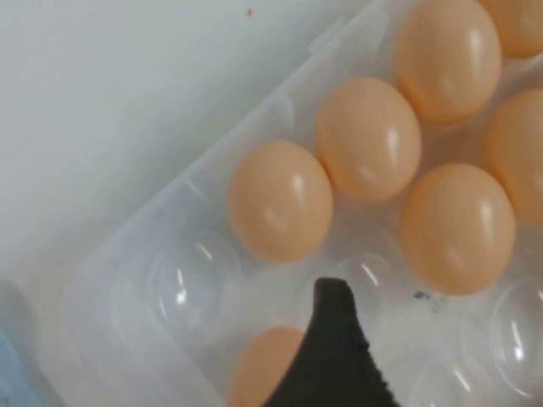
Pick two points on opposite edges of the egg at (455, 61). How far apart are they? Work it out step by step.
True size: about 4.1 cm
Endpoints: (394, 61), (501, 61)
Apparent size = 501 - 394 = 107 px
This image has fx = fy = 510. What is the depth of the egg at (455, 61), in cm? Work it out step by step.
Depth = focal length * true size / apparent size = 510 * 4.1 / 107 = 19.5 cm
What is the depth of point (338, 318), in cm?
9.3
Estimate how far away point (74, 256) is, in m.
0.239
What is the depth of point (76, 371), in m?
0.236
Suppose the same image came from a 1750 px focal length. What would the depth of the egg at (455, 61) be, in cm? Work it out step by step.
Depth = focal length * true size / apparent size = 1750 * 4.1 / 107 = 67.1 cm
